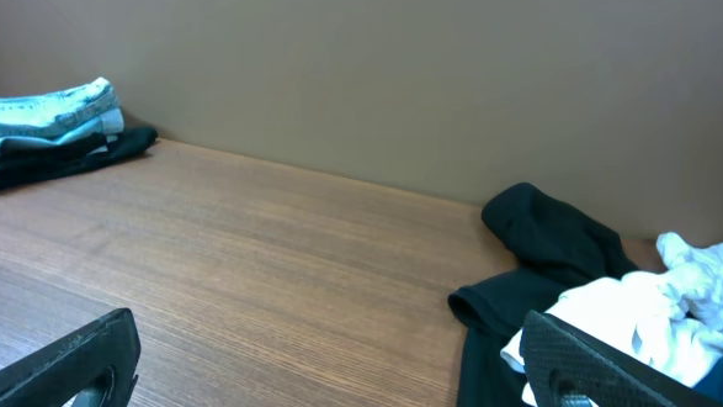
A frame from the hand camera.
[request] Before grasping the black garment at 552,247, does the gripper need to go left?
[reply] no
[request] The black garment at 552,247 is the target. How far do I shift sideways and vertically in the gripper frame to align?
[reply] right: 23 cm and down: 17 cm
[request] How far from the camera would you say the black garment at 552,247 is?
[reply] 44 cm
